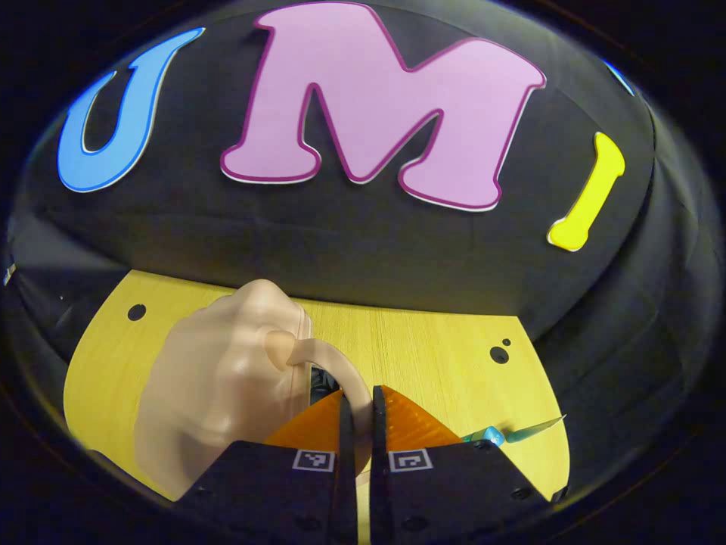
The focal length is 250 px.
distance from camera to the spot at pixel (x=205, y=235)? Approx. 0.321 metres
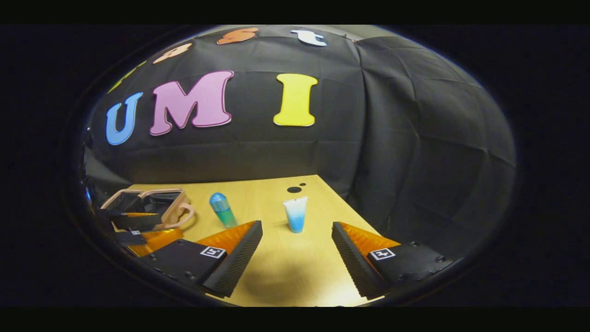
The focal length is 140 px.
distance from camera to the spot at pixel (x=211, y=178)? Approx. 0.531 metres
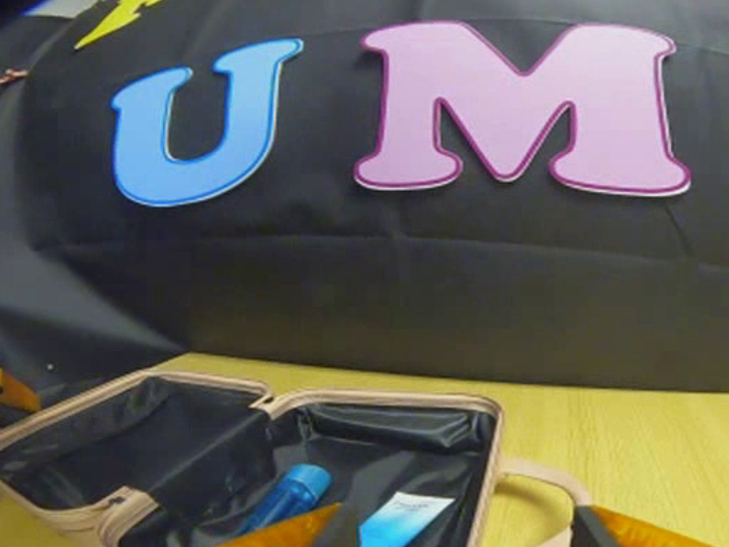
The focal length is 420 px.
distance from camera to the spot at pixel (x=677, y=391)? Approx. 0.415 metres
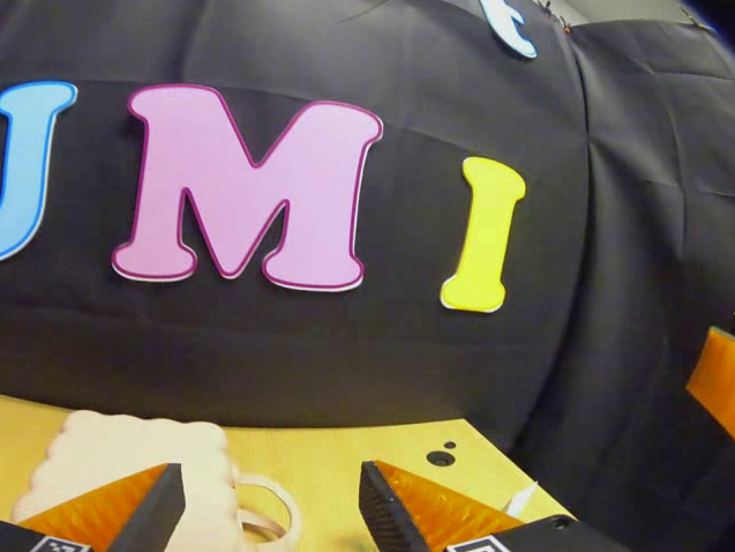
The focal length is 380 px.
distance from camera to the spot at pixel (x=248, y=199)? Approx. 0.470 metres
